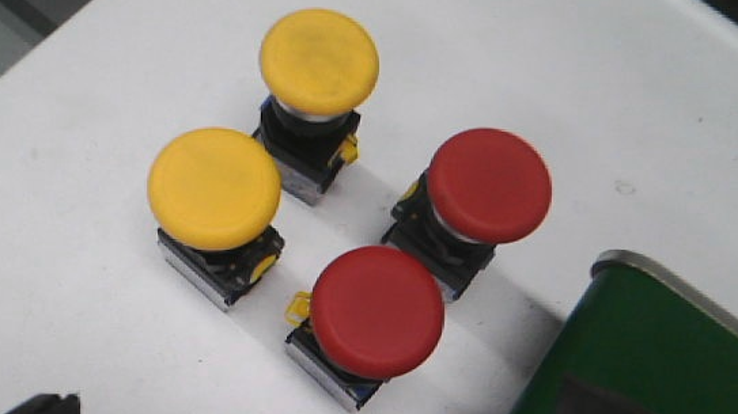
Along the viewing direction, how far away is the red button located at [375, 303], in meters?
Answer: 0.184 meters
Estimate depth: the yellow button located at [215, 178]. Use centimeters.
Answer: 19.0 centimeters
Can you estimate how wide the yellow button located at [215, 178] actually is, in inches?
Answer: 1.4 inches
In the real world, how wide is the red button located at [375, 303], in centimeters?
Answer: 3.8 centimeters
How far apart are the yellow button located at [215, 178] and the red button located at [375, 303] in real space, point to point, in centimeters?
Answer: 5.8 centimeters
